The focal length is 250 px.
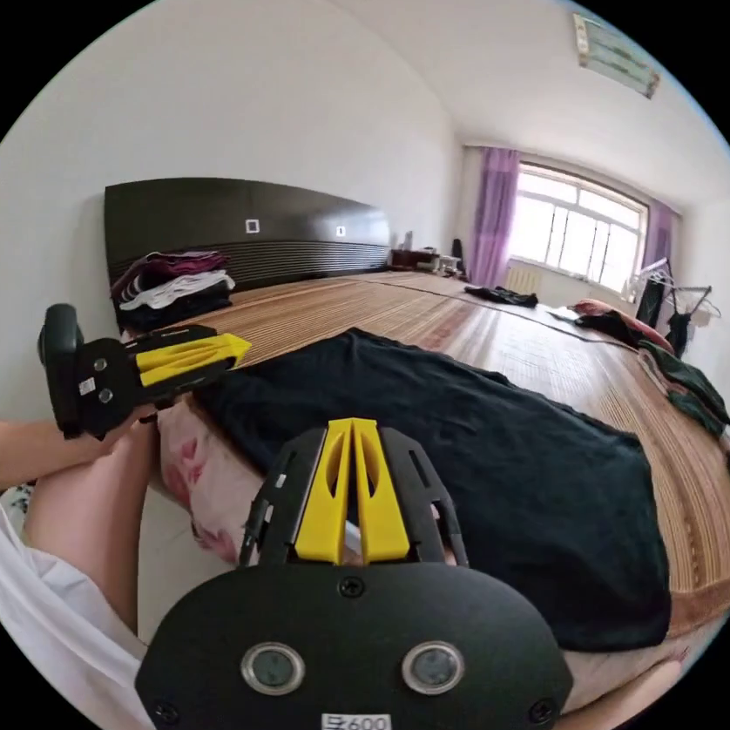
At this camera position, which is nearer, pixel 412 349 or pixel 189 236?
pixel 412 349

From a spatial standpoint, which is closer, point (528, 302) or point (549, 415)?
point (549, 415)

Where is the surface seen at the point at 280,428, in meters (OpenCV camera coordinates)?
(-0.150, 0.109, 0.410)

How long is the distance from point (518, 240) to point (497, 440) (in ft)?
20.66

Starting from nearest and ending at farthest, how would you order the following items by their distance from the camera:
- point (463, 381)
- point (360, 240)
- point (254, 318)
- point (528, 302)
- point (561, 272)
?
1. point (463, 381)
2. point (254, 318)
3. point (528, 302)
4. point (360, 240)
5. point (561, 272)

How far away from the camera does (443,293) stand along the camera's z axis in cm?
183.1

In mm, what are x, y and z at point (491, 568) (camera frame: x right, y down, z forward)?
(161, 244, 214)

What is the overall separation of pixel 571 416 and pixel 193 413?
916 millimetres

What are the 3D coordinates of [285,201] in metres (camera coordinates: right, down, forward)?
(-0.699, -1.494, 1.916)

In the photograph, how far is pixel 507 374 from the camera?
70.9 centimetres

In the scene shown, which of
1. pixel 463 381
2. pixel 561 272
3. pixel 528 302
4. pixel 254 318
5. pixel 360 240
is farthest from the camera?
pixel 561 272

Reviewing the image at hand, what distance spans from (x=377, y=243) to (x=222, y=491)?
3.52 meters

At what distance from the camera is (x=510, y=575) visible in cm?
20.6

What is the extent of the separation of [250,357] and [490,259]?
6.06 metres

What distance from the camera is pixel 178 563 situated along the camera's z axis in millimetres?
764

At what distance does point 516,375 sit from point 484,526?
56.8 cm

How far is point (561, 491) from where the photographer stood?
31.3 cm

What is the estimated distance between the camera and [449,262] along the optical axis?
391.4cm

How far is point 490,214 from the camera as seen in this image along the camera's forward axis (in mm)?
4777

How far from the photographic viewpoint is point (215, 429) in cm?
40.7

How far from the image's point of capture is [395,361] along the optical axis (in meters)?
0.69

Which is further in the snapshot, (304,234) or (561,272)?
(561,272)

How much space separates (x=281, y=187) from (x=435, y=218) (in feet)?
12.33
